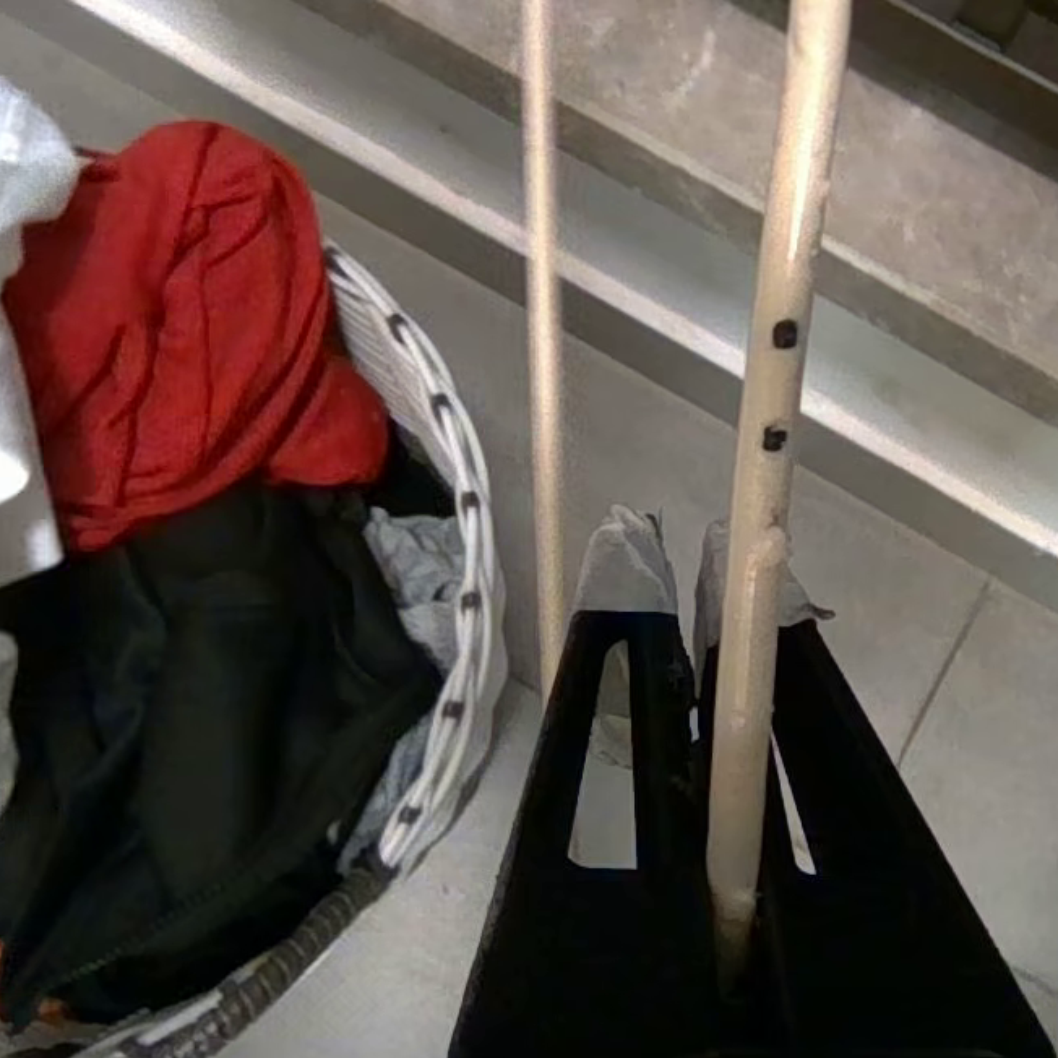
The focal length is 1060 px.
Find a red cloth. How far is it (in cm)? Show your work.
Position in the image: (195, 387)
Edge pixels: (138, 140), (226, 486)
Size in pixels = sqrt((226 - 138)^2 + (486 - 140)^2) = 357 px
Physical size: about 12.2 cm
Distance from the camera = focal length * physical size / size in pixels = 1060 * 12.2 / 357 = 36.2 cm
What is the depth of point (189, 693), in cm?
36.5
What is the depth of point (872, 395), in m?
0.63
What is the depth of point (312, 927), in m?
0.31
